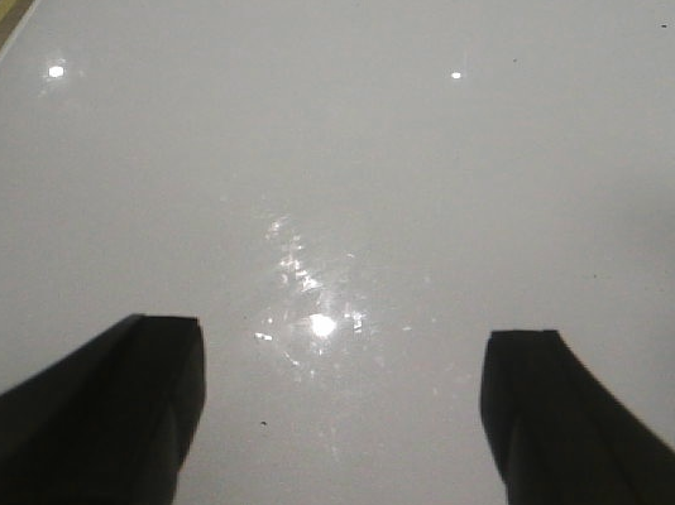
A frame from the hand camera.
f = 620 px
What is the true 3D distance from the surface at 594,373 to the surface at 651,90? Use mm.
around 294 millimetres
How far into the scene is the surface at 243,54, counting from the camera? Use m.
around 0.574 metres
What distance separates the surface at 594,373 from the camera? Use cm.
around 37.6 centimetres
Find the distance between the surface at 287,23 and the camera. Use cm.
around 60.5 centimetres
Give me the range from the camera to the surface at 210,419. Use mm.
around 363 millimetres
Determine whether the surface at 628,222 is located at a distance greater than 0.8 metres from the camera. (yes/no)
no
